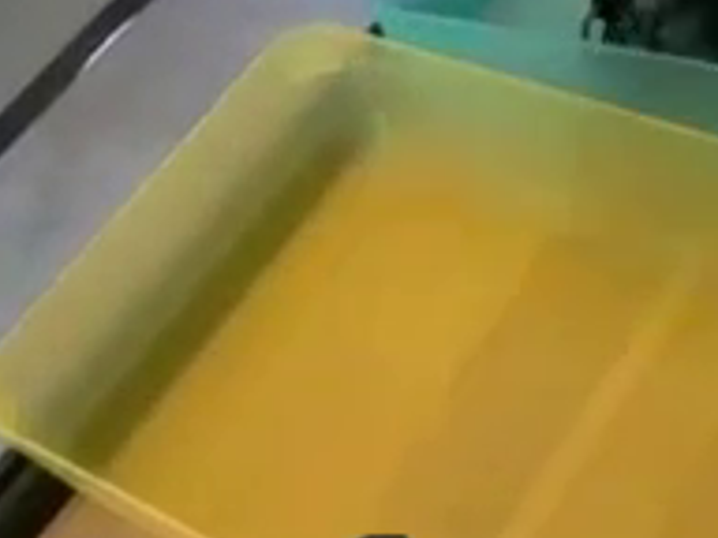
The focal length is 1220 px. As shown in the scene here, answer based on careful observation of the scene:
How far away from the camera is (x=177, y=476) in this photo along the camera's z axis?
43.0cm

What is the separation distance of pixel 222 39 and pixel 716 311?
64.34 inches

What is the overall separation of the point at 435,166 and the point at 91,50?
1.64 m

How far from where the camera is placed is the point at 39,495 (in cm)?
43.1

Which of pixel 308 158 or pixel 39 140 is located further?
pixel 39 140

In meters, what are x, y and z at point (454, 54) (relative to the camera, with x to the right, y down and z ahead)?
(0.036, -0.078, 0.450)

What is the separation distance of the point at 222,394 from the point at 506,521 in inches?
4.73

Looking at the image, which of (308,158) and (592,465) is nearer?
(592,465)

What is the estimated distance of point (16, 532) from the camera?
42.6 centimetres

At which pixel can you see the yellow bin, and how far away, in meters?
(488,409), 0.413 meters

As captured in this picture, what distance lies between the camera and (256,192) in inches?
18.34

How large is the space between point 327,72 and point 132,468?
16.0 centimetres

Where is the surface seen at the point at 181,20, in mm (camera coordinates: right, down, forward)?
(-271, -389, 2023)

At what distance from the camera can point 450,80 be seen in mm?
434

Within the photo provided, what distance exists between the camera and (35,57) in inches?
81.13

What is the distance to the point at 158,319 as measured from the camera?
0.45 metres

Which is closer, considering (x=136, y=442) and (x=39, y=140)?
(x=136, y=442)

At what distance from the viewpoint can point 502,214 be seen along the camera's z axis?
0.46 metres
